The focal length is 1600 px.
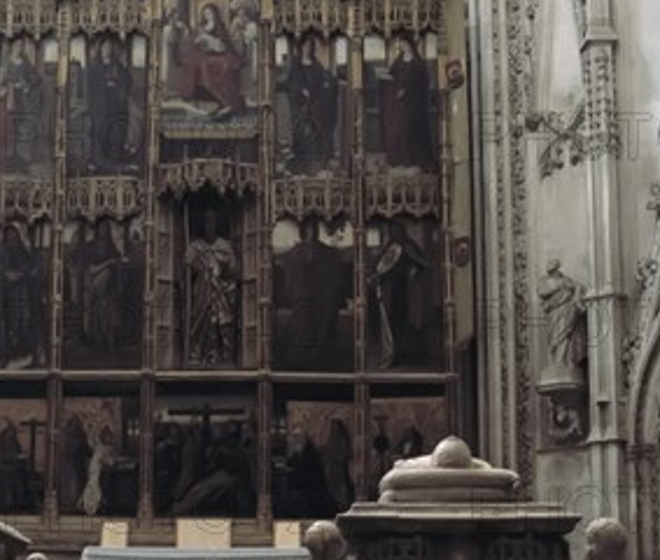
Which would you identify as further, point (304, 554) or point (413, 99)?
point (413, 99)

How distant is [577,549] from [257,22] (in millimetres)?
6601

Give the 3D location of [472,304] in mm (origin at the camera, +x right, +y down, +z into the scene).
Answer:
(1488, 259, 16887)

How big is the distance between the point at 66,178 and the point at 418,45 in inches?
160

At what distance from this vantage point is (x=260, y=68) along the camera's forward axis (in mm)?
17421

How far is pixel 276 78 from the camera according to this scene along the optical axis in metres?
17.5

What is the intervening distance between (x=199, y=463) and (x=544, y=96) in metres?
5.26

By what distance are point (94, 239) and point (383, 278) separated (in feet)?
10.2

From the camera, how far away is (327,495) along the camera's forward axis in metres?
16.4

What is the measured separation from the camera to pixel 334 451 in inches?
650

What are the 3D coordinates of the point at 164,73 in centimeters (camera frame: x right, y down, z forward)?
(-181, -226, 1750)

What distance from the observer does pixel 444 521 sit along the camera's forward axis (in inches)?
310

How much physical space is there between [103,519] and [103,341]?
1884mm

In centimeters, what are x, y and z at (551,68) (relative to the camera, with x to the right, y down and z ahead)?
(231, -220, 1695)

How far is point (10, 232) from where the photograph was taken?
16.8m

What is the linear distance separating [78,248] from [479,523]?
9.80 meters

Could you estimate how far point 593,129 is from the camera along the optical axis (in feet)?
52.5

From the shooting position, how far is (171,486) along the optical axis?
54.1ft

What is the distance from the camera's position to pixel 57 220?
16835mm
